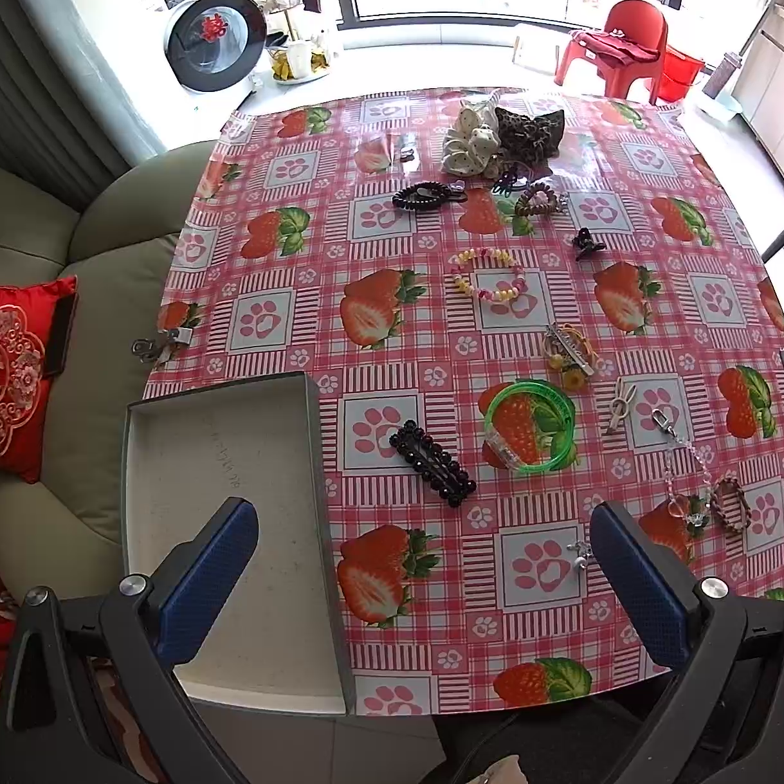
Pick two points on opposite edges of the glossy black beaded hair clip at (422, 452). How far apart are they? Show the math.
Physical span ≈ 7.9 cm
Endpoints: (399, 428), (466, 498)
Apparent span = √((466 - 399)² + (498 - 428)²) = 97 px
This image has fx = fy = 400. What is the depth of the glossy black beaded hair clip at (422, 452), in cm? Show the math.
Distance from the camera = focal length · physical span / apparent span = 400 · 7.9 / 97 = 32.6 cm
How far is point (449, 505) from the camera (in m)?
0.309
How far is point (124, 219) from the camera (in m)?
0.575
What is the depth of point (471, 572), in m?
0.291
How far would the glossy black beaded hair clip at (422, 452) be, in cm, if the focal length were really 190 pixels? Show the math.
Distance from the camera = focal length · physical span / apparent span = 190 · 7.9 / 97 = 15.5 cm
